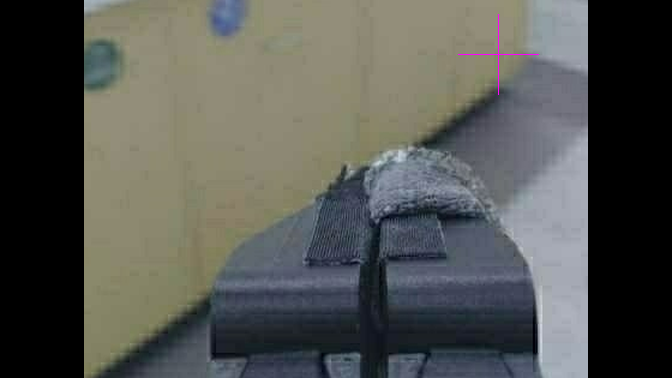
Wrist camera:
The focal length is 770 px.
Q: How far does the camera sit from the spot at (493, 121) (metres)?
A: around 2.38 meters
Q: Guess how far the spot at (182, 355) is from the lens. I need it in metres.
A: around 1.69 meters
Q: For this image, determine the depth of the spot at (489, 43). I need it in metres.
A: around 2.23 meters
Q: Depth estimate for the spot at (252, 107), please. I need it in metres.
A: around 1.57 meters
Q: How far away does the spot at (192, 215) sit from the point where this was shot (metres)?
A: around 1.57 meters
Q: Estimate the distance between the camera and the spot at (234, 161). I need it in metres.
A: around 1.60 meters
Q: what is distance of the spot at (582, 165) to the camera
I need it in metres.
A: around 2.19 meters
